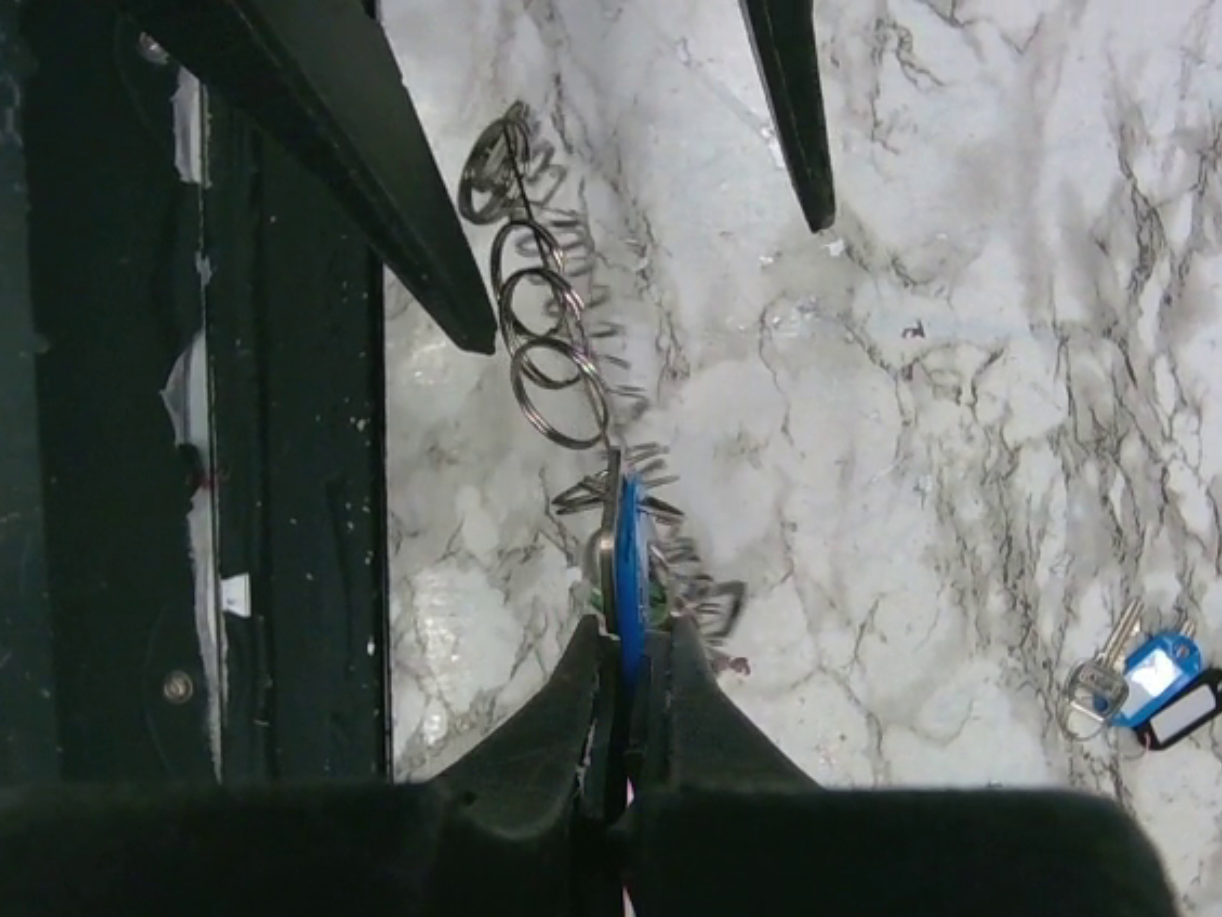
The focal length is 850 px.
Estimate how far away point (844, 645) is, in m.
0.35
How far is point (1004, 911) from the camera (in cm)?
3.0
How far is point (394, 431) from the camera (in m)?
0.33
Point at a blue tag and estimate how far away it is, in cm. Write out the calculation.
Location: (1162, 669)
Edges: (1124, 701), (1192, 640)
Size in the image = sqrt((1192 - 1124)^2 + (701 - 640)^2) = 91 px
Real size ≈ 3.8 cm
Distance = focal length * real size / size in the image = 850 * 3.8 / 91 = 35.5 cm
